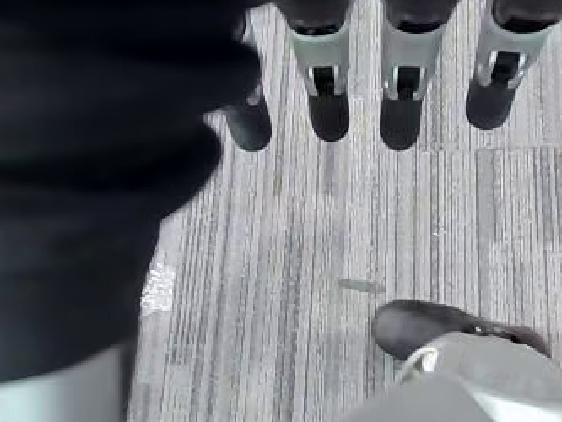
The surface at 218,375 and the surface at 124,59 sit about 62.3 cm from each other.
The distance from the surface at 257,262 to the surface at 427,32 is 53.0 cm.
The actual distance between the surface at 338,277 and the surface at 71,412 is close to 55.2 cm.
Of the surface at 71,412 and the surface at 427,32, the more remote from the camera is the surface at 427,32.
